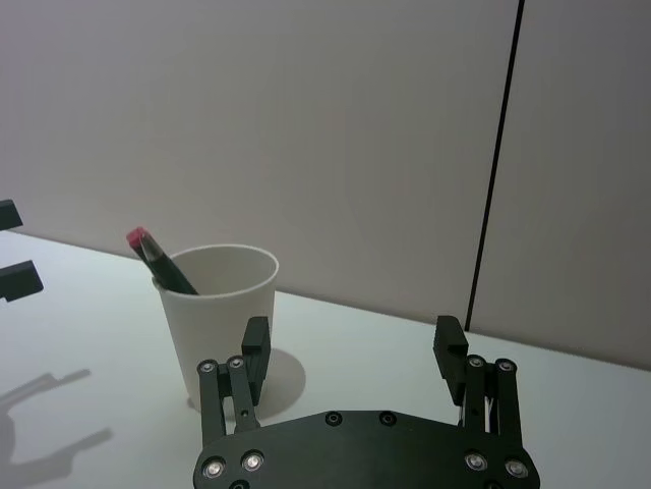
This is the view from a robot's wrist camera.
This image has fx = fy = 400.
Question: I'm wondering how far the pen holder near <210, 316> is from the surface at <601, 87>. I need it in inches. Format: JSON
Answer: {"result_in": 13.4}

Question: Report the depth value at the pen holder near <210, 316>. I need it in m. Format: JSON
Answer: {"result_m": 0.263}

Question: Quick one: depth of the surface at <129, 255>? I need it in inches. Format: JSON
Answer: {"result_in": 22.7}

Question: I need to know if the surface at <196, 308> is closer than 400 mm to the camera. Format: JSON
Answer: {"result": true}

